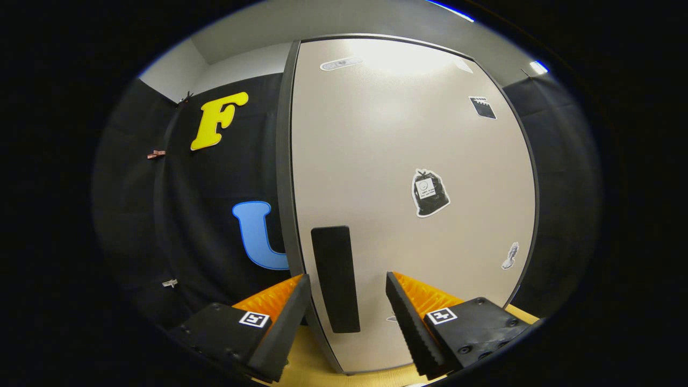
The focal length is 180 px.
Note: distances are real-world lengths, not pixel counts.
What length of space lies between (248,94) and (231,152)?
1.105 feet

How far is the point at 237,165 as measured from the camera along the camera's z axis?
549 millimetres

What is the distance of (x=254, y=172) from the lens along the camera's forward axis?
0.564m

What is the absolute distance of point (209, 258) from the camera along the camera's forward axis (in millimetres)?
492

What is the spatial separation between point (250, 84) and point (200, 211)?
0.686 metres

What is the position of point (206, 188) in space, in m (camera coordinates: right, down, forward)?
(-0.546, -0.053, 0.514)

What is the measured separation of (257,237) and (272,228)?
0.233ft

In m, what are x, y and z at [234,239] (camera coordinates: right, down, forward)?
(-0.415, 0.163, 0.534)

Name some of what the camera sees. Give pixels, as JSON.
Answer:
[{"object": "dark upright handle", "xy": [336, 279]}, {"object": "shoe cabinet door", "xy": [408, 161]}]

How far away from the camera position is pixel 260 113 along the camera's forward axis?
56.9 cm

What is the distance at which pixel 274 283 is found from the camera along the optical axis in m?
0.551

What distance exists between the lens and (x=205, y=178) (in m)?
0.513

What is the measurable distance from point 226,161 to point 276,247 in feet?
1.367

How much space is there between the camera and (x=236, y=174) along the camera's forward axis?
547 millimetres

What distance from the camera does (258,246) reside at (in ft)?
1.814
